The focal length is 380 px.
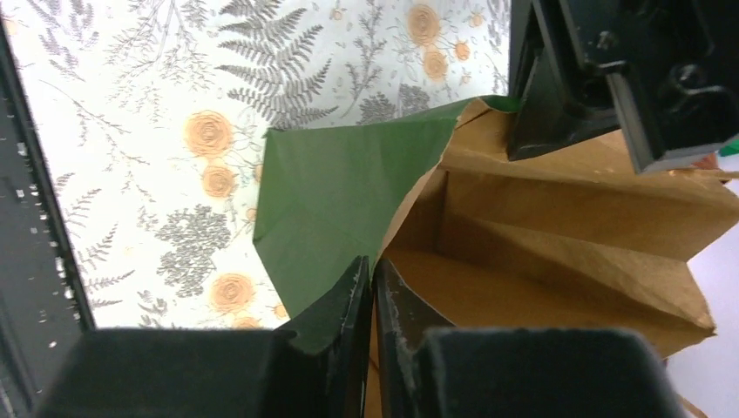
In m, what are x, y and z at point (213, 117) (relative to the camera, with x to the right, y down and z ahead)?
(-0.136, -0.081, 0.319)

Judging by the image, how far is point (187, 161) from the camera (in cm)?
31.7

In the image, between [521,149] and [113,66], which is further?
[113,66]

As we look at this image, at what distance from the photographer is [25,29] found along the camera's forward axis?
257 mm

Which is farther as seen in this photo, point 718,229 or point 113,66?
point 113,66

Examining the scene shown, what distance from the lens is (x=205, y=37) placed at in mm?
304

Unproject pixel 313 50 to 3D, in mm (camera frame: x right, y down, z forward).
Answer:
(-55, -149, 343)

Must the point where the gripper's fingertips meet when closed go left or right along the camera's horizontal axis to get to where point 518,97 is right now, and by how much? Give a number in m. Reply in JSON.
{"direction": "right", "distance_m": 0.052}

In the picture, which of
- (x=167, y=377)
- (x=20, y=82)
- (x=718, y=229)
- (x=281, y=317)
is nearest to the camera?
(x=167, y=377)

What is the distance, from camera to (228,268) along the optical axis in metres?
0.350

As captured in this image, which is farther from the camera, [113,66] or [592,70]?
[113,66]

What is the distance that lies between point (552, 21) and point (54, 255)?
0.362 meters

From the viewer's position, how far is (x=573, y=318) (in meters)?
0.227

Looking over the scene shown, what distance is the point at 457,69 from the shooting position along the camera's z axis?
1.358ft

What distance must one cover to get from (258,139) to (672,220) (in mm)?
307

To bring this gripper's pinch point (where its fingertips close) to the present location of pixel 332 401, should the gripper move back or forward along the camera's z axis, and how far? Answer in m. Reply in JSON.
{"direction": "back", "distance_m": 0.091}

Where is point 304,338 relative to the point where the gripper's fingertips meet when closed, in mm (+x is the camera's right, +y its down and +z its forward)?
(-12, 5, -79)

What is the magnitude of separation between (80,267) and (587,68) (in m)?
0.365

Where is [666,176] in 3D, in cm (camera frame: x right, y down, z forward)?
(15.1, -1.9, 19.2)

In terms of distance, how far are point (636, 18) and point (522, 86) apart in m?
0.060

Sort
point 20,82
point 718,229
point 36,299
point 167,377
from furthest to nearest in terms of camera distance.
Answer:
point 36,299, point 20,82, point 718,229, point 167,377

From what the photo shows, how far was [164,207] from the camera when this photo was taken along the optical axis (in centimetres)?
31.6

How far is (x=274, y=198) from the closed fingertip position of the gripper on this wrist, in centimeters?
16.3

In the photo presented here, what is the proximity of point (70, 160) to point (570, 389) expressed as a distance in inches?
14.02

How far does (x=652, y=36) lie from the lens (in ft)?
0.217

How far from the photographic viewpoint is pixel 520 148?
139 mm

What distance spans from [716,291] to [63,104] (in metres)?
0.788
